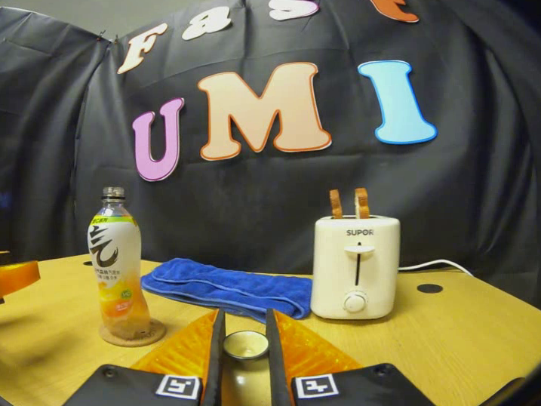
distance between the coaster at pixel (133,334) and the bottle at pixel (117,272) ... 10.3 cm
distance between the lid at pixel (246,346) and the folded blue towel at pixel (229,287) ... 31.5 cm
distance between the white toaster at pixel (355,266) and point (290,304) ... 12.9 cm
